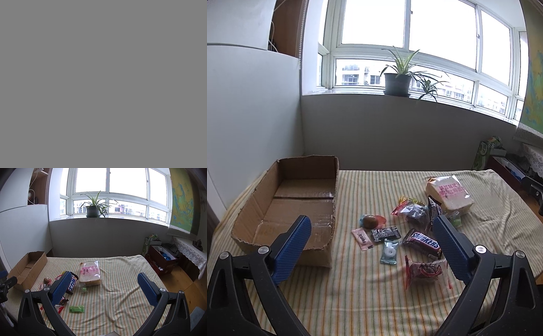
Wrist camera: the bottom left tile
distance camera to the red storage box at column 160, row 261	0.594 m
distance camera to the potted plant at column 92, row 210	0.689 m
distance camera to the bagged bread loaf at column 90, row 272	0.289 m
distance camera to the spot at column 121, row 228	0.774 m
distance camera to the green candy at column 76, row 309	0.180 m
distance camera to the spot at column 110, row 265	0.382 m
